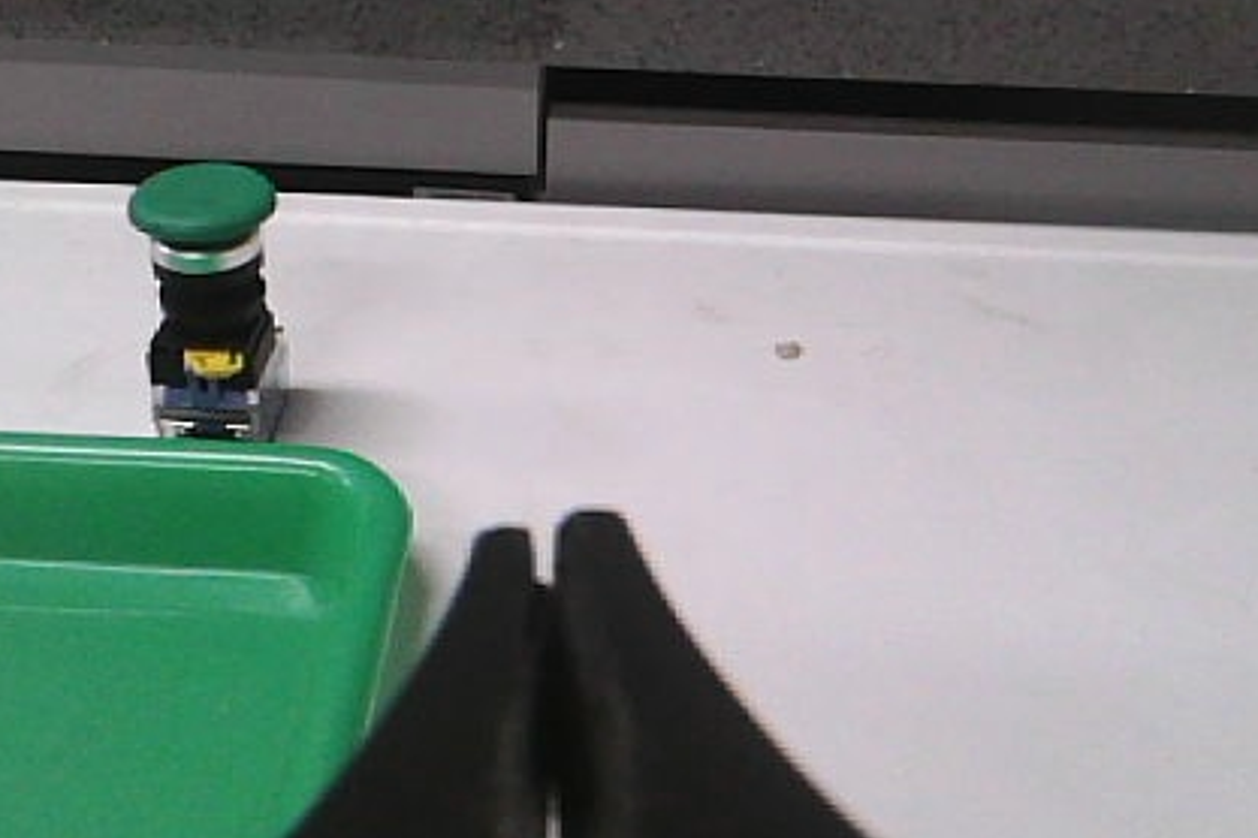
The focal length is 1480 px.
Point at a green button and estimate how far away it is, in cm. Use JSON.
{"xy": [206, 203], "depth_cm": 38.7}
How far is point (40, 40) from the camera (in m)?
0.527
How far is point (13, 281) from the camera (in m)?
0.502
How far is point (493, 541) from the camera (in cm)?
10.8
